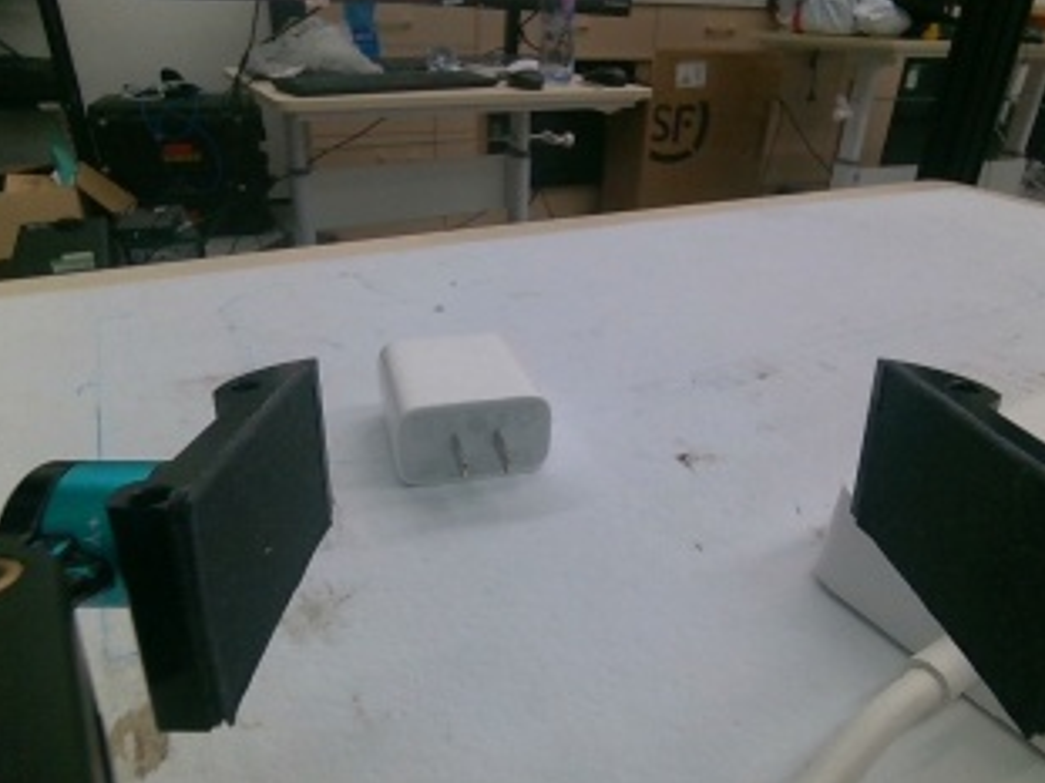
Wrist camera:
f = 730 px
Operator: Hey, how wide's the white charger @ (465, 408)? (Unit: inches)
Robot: 1.8 inches
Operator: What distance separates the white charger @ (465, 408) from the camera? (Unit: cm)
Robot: 21.3 centimeters
